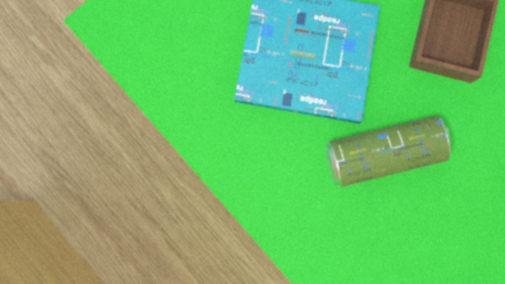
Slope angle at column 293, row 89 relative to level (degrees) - 0°
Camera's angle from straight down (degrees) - 6°
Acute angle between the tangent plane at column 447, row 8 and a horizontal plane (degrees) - 0°
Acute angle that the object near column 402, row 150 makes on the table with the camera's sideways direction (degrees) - 14°
